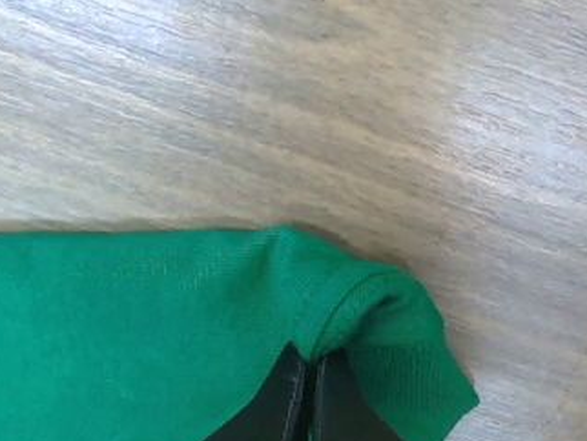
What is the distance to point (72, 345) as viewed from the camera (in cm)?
15.6

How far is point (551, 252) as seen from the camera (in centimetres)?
14.3

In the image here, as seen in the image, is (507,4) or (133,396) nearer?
(507,4)

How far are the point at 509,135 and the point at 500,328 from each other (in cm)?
4.0

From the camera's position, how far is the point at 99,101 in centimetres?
14.6

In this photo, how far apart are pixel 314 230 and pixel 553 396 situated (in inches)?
2.49

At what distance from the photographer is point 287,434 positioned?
0.095m

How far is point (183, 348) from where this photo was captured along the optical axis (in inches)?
6.02

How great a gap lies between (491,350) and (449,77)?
0.058 metres

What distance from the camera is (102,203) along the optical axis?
150 mm

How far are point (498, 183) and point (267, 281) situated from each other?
2.00 inches

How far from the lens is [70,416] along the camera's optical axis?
161mm

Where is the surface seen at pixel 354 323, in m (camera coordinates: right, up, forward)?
(0.012, -0.020, 0.136)

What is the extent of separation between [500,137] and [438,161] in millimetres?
13

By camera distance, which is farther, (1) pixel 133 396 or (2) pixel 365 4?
(1) pixel 133 396

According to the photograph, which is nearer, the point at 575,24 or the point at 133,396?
the point at 575,24

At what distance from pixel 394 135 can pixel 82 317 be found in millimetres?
75

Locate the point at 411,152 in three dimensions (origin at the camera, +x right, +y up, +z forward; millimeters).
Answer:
(23, 13, 141)

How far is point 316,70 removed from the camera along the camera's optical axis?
0.458 ft

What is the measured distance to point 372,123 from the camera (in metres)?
0.141

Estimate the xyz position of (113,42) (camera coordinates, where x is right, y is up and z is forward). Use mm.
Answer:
(-34, 34, 143)
